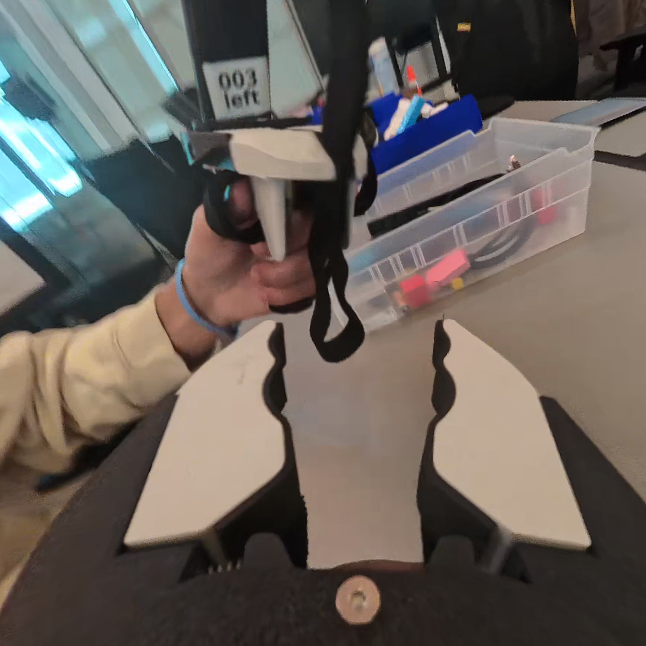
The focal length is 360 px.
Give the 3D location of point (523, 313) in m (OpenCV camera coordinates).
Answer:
(0.192, -0.008, 0.323)

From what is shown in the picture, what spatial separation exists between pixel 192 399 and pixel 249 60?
23.1 centimetres

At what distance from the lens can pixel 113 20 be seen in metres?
4.414

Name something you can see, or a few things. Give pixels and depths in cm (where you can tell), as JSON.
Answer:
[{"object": "clear plastic tray", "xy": [538, 181]}, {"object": "strap", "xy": [337, 246], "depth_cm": 17.7}]

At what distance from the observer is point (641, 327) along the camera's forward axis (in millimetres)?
250

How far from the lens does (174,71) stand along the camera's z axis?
4.637 metres

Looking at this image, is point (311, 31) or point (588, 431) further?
point (311, 31)

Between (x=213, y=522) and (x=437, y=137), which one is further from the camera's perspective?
(x=437, y=137)

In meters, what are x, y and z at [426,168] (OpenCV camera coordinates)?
(0.154, -0.215, 0.518)

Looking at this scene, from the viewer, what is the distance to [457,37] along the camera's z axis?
124.1cm

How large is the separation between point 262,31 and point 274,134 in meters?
0.115

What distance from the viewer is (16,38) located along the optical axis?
417.5cm

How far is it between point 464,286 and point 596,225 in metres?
0.155

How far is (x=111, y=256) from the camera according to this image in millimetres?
4590

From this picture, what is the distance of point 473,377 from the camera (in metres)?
0.092

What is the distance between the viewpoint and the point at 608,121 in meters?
0.561

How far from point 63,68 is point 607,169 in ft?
18.334

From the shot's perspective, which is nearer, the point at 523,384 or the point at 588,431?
the point at 523,384
